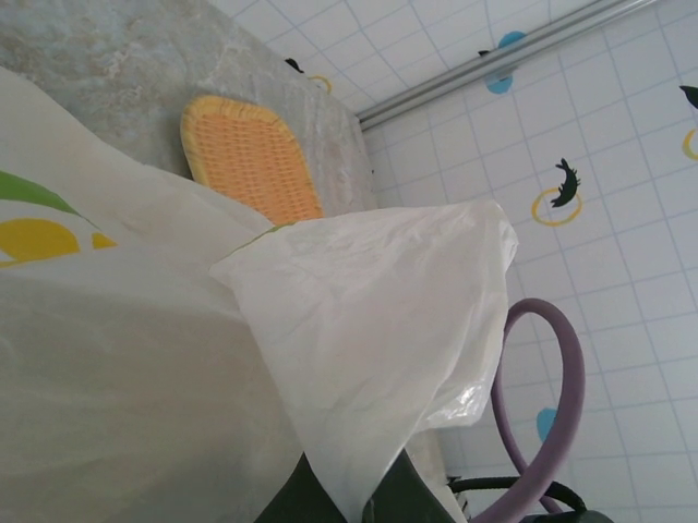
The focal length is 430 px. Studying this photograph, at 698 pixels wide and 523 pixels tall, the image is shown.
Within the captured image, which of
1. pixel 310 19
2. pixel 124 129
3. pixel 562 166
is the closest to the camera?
pixel 124 129

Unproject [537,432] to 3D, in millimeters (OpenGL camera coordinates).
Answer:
(331, -295, -742)

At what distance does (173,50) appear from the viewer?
414mm

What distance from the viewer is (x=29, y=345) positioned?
0.200 m

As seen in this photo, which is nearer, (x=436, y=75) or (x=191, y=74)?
(x=191, y=74)

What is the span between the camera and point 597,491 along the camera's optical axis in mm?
706

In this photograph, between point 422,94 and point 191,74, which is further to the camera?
point 422,94

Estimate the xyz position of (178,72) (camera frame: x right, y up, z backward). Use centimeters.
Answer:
(-16.4, 18.5, -41.1)

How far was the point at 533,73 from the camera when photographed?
30.10 inches

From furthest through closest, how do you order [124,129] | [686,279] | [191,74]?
[686,279] → [191,74] → [124,129]

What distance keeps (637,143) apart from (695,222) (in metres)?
0.153

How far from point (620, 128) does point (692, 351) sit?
37.3 cm

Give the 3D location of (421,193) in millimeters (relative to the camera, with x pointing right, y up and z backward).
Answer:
(147, 140, -852)

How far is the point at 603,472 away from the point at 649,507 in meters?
0.075

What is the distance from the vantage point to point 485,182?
0.798 meters

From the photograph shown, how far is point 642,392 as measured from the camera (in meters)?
0.680

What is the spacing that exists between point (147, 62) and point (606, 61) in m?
0.720

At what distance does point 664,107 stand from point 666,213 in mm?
170

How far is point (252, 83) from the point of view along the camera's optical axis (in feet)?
1.733

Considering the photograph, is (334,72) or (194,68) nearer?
(194,68)

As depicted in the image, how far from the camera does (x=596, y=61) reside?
72.1 cm

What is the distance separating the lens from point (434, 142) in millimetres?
843

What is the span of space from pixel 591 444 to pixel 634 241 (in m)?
0.345
